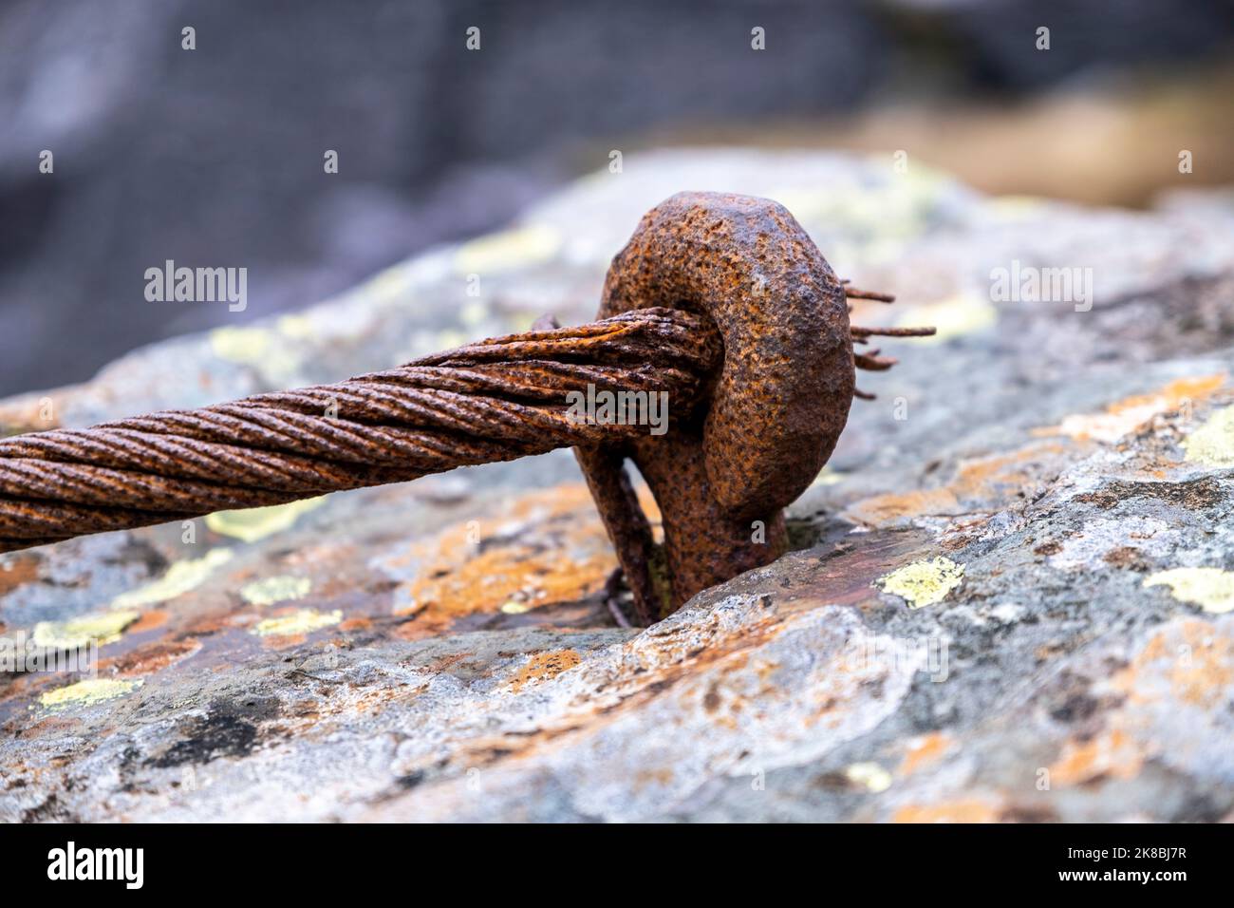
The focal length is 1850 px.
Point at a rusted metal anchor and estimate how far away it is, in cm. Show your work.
Pixel: (749, 393)
Opposite edges: (675, 608), (768, 200)
Apparent span = √((768 - 675)² + (608 - 200)²) = 418 px
True span ≈ 8.5 cm
Distance = focal length × true span / apparent span = 1850 × 8.5 / 418 = 37.6 cm
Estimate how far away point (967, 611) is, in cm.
33.7
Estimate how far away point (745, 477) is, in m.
0.378
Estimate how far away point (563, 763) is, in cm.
32.1
